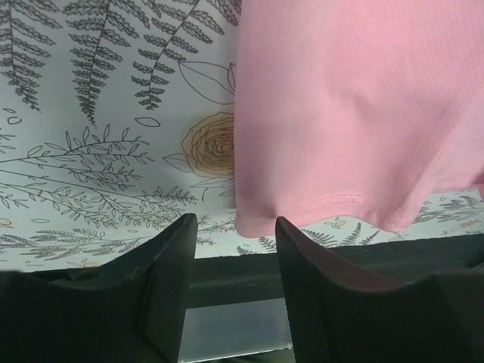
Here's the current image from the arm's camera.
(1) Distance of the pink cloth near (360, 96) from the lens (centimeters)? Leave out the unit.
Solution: 11.5
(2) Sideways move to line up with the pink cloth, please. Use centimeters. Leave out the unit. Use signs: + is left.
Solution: -5.0
